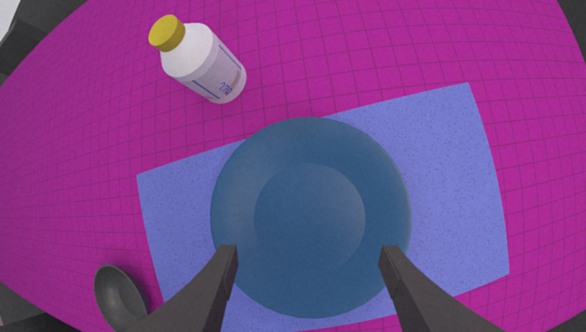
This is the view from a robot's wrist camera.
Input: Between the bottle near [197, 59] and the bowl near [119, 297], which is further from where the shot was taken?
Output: bowl
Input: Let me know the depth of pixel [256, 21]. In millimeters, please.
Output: 295
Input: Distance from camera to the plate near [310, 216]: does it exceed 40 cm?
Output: nope
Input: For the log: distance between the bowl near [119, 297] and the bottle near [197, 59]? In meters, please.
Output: 0.354
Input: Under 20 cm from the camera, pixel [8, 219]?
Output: nope
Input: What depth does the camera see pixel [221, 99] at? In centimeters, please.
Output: 28.1
